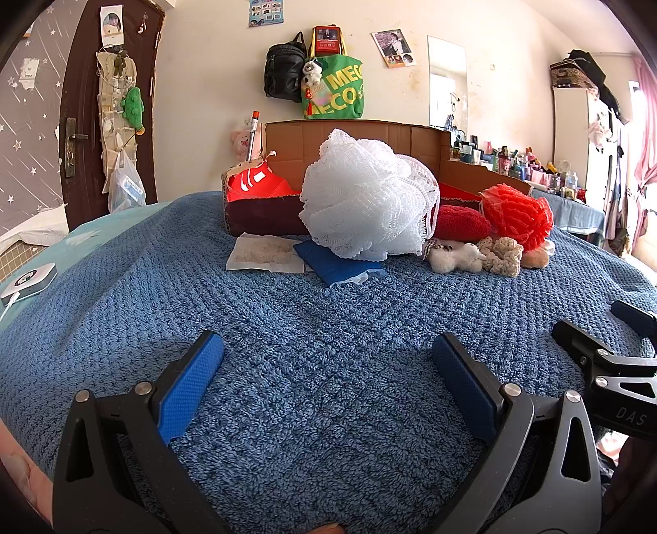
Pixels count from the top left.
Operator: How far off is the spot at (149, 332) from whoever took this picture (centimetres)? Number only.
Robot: 10.8
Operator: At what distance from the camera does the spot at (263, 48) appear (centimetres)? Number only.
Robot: 105.4
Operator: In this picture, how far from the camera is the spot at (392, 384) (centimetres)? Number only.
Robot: 8.9
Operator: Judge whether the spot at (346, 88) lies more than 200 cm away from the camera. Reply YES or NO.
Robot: NO.
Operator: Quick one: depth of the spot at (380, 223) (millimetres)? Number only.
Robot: 146
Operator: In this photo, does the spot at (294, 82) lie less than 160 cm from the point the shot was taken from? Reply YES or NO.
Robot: YES.
